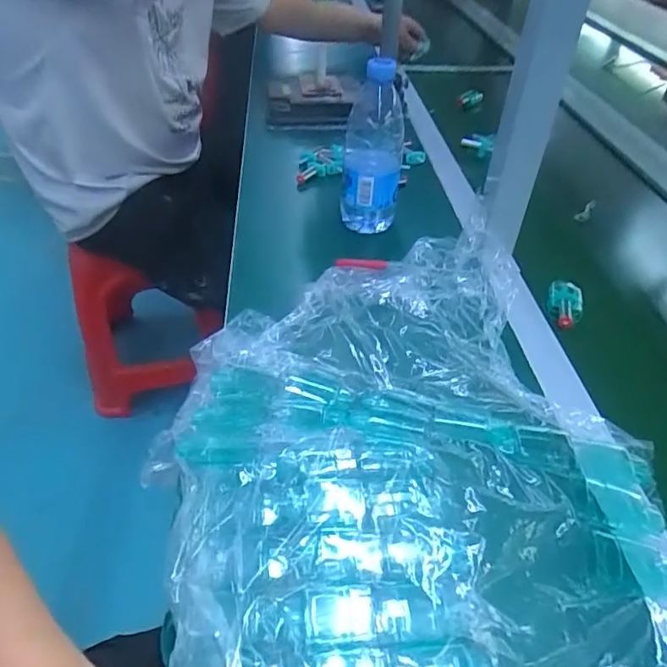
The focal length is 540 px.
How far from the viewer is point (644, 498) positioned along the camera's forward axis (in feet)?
1.336

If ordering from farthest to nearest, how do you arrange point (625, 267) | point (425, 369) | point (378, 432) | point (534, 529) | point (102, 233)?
point (625, 267) > point (102, 233) > point (425, 369) > point (378, 432) > point (534, 529)

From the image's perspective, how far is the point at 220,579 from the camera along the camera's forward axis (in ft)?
1.129

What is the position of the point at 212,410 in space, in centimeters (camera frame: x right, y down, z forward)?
(-9.9, 6.3, 44.1)

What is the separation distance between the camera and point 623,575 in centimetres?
36.3

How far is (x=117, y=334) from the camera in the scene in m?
1.679

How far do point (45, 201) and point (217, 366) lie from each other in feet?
2.458

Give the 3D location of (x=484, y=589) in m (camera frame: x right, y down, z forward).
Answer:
(0.095, 0.162, 0.340)

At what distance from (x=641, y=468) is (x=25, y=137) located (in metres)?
0.999

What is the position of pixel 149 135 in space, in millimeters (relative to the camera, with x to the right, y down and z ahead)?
(-323, -347, 945)

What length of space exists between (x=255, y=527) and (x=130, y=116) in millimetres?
796

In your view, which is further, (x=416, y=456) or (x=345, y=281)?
(x=345, y=281)

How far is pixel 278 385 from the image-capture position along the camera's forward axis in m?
0.463

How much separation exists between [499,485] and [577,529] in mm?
59

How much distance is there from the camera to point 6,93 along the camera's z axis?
867 mm

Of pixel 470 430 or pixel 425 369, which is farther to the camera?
pixel 425 369

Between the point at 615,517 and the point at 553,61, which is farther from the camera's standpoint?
the point at 553,61

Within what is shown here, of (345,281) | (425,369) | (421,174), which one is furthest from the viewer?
(421,174)

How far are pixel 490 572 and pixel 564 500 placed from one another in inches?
3.50

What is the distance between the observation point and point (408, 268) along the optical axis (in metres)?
0.592

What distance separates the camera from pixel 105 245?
41.21 inches

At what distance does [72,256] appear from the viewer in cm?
116.5

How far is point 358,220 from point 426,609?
0.480 meters
